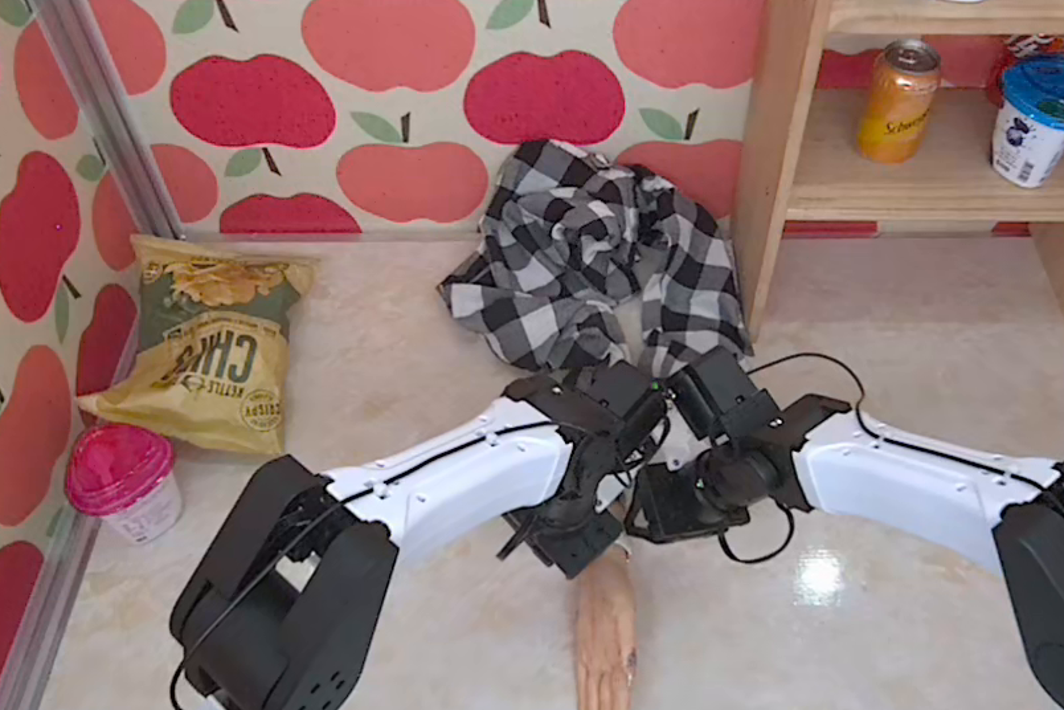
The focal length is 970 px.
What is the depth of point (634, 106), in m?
1.132
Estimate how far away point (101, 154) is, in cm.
112.8
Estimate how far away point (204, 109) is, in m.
1.123
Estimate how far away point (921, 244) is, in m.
1.247
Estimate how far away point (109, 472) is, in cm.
90.3
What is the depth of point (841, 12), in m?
0.800
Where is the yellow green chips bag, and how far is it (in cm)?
(212, 323), 104.1 cm
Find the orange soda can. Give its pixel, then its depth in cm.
(901, 84), 93.3 cm
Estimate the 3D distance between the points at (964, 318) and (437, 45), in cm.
69.4
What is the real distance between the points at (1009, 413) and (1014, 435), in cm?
3.4
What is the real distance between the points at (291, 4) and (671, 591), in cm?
71.7
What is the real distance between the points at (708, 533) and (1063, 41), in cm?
61.3
